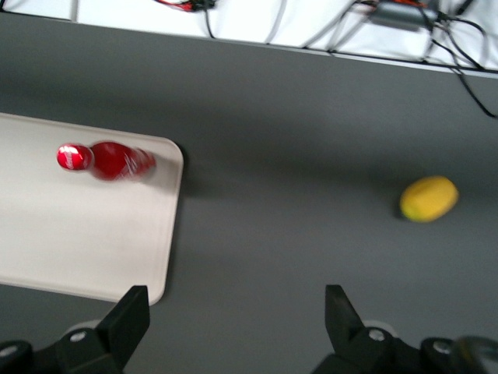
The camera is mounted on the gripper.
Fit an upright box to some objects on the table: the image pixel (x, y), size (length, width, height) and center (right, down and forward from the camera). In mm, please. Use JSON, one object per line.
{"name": "yellow mango", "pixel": [426, 199], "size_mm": [80, 55, 49], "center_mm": [270, 19, 458]}

